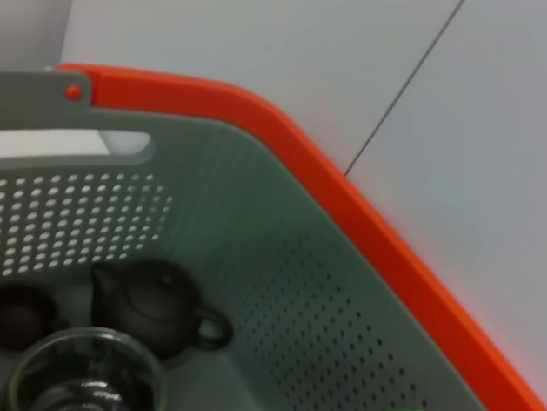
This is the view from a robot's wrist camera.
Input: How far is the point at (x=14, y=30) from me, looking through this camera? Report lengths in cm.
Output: About 59.5cm from the camera.
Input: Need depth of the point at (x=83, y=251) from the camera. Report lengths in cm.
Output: About 38.5cm from the camera.
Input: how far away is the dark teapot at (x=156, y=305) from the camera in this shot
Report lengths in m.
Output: 0.368m or so.
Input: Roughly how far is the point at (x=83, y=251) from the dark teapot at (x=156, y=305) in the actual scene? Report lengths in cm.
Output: It comes to 6.9cm.
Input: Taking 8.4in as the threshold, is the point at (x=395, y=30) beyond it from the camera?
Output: Yes.
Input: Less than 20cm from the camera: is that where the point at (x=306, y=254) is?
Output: No.
